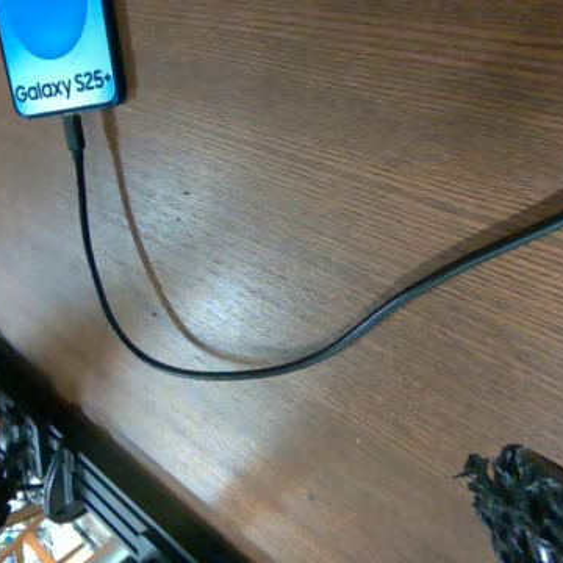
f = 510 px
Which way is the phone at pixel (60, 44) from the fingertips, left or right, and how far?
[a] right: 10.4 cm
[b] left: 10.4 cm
b
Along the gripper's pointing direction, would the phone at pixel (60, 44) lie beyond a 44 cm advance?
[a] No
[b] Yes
a
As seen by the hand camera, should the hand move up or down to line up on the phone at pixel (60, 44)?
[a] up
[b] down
a
